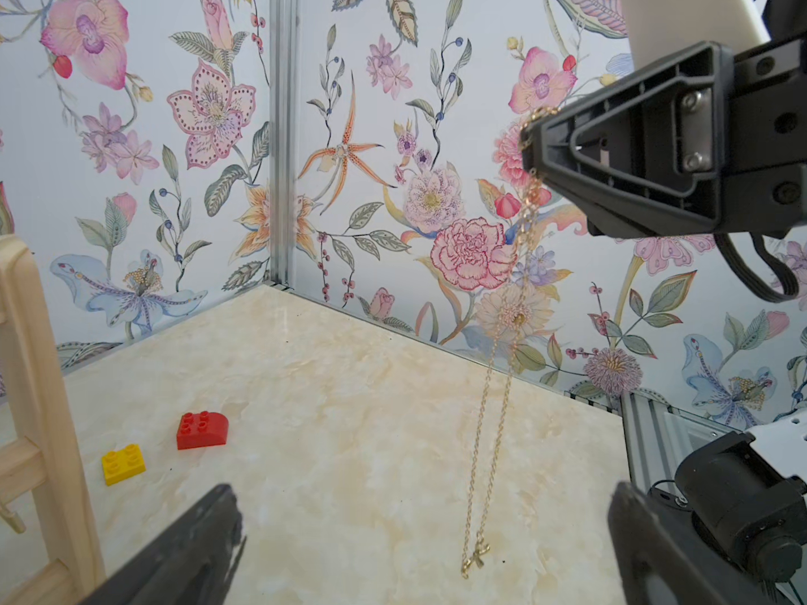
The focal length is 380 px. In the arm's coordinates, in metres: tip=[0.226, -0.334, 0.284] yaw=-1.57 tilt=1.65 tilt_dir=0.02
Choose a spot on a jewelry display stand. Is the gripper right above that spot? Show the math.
Jewelry display stand: at (23, 383)
Spot straight below the gripper: below the picture
Offset right in the picture ≈ -0.182 m
Offset up in the picture ≈ 0.078 m
Picture right, in the arm's axes = (cos(yaw), sin(yaw)) = (cos(-1.57), sin(-1.57)) = (0.001, -1.000)
Picture up, in the arm's axes = (-sin(yaw), cos(yaw)) = (1.000, 0.001)
Move = offset right × picture right + offset up × picture up = -0.182 × (0.001, -1.000) + 0.078 × (1.000, 0.001) = (0.078, 0.182) m
New position = tip + move = (0.226, -0.334) + (0.078, 0.182) = (0.304, -0.152) m
Distance to move = √(0.078² + 0.182²) = 0.198 m
Lined up (within 0.02 m)? 0.198 ≥ 0.02, so no
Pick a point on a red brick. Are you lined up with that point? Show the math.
Red brick: at (201, 429)
Spot straight below the gripper: below the picture
Offset right in the picture ≈ -0.215 m
Offset up in the picture ≈ 0.267 m
Picture right, in the arm's axes = (cos(yaw), sin(yaw)) = (cos(-1.57), sin(-1.57)) = (0.001, -1.000)
Picture up, in the arm's axes = (-sin(yaw), cos(yaw)) = (1.000, 0.001)
Move = offset right × picture right + offset up × picture up = -0.215 × (0.001, -1.000) + 0.267 × (1.000, 0.001) = (0.267, 0.215) m
New position = tip + move = (0.226, -0.334) + (0.267, 0.215) = (0.493, -0.119) m
Distance to move = √(0.267² + 0.215²) = 0.343 m
Lined up (within 0.02 m)? 0.343 ≥ 0.02, so no
